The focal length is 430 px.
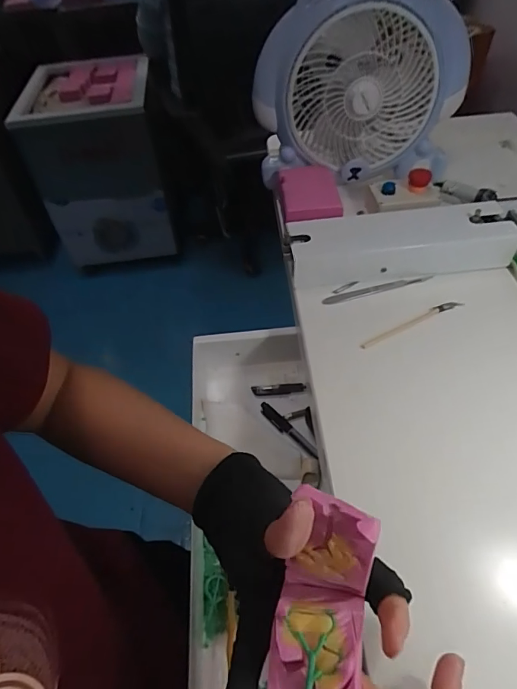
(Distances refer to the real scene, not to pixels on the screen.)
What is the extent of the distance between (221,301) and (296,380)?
1231 millimetres

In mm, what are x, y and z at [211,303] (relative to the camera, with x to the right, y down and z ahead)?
(-193, -166, 1756)

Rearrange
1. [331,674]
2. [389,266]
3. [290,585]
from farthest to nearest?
[389,266] > [290,585] > [331,674]

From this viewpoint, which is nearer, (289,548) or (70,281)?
(289,548)

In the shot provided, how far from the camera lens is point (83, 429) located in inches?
13.92

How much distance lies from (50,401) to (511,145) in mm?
826

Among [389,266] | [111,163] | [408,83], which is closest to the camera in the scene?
[389,266]

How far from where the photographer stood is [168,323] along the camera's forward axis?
1.811m

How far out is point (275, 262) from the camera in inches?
67.23

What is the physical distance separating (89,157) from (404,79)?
1134mm

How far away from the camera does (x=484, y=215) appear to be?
0.521 meters

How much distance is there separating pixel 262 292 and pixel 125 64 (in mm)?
930

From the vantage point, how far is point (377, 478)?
690 mm

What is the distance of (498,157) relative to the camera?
0.757 meters

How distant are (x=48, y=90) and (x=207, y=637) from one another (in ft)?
5.894

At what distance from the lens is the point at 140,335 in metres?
1.834

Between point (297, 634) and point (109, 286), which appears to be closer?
point (297, 634)

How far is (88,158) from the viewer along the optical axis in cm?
139.1

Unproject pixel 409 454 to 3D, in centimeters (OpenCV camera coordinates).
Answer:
(23.2, 17.0, 66.6)

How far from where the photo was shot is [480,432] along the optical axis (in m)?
0.613

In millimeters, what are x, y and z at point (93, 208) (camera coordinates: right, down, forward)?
(-575, -474, 1508)

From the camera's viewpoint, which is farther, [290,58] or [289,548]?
[290,58]

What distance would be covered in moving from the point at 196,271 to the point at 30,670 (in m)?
1.548
